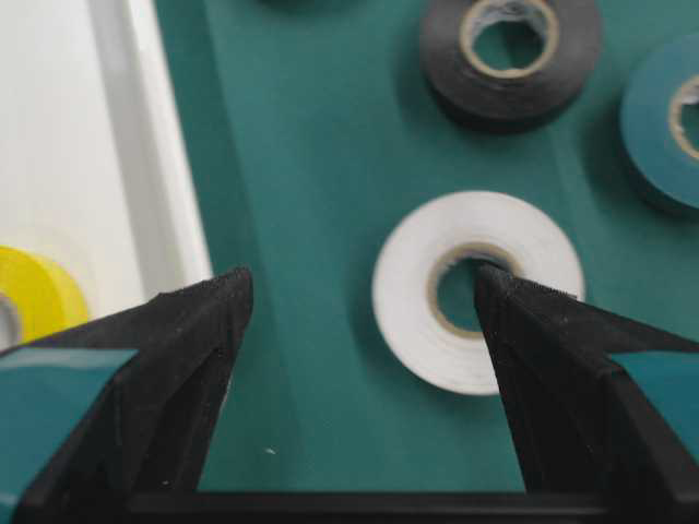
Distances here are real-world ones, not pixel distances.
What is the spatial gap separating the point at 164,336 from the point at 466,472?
7.24 inches

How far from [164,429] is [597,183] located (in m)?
0.208

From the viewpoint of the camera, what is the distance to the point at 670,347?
0.104 metres

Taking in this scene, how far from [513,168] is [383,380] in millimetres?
100

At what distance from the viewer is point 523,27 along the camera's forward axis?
0.955ft

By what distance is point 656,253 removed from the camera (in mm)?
268

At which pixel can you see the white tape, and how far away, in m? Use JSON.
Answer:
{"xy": [403, 296], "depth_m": 0.261}

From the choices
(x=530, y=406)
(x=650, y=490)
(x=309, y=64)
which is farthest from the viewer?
(x=309, y=64)

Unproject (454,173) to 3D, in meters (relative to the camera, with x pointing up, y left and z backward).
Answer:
(0.035, -0.048, -0.285)

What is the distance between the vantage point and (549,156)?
0.920 ft

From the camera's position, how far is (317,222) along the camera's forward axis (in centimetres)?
29.0

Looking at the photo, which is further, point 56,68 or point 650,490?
point 56,68

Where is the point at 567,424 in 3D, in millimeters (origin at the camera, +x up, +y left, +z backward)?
(-32, -43, -131)

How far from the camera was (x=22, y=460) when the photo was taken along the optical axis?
0.295 ft

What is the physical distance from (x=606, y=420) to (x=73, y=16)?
1.018ft

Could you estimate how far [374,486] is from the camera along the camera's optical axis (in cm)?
26.8

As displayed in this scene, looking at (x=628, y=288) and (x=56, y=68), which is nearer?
(x=628, y=288)

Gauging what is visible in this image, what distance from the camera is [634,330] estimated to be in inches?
4.44
